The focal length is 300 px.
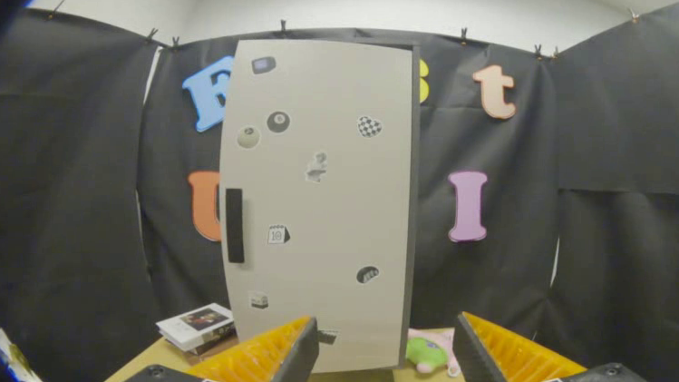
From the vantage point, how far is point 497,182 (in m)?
1.129

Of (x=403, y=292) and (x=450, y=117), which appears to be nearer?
(x=403, y=292)

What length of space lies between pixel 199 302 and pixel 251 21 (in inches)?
60.84

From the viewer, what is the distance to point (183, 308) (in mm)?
1072

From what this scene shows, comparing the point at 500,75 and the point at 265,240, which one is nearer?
the point at 265,240

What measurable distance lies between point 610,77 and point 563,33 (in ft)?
2.278

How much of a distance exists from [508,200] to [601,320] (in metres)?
0.733

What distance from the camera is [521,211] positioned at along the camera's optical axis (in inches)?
44.05

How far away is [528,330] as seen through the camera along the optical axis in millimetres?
1107

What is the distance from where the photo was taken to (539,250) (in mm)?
1092

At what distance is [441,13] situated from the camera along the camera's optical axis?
1.193m

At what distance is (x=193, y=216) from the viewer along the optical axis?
1.087 meters

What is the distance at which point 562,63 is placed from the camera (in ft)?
3.250

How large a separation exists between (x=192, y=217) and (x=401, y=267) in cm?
88.9

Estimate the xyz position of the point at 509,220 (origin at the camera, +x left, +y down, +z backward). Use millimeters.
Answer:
(-728, 135, -1129)

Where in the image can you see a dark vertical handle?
(234, 225)

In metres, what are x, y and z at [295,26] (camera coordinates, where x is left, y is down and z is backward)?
(0.243, -0.923, -1.241)

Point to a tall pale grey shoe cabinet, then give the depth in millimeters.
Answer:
[320,202], 553 millimeters
